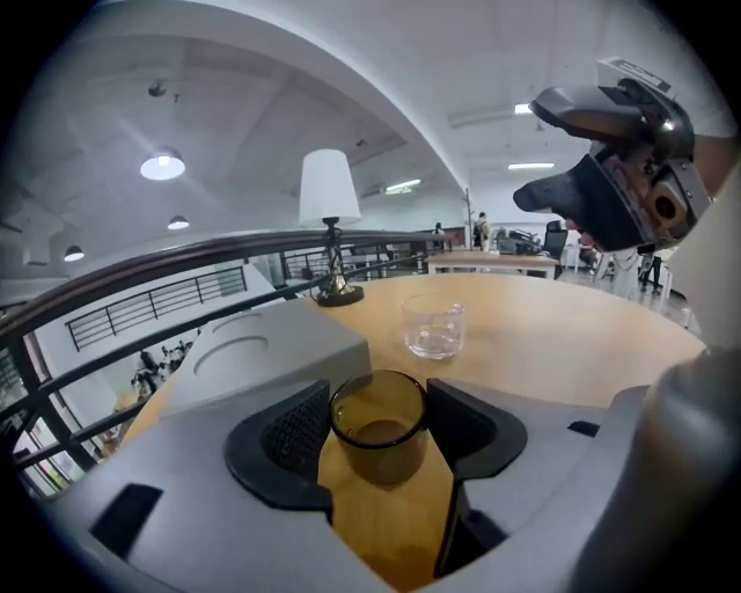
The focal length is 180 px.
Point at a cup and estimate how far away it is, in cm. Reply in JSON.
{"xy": [433, 317], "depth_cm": 17.7}
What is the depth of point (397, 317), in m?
0.325
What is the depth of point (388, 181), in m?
5.434
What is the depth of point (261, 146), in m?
2.711
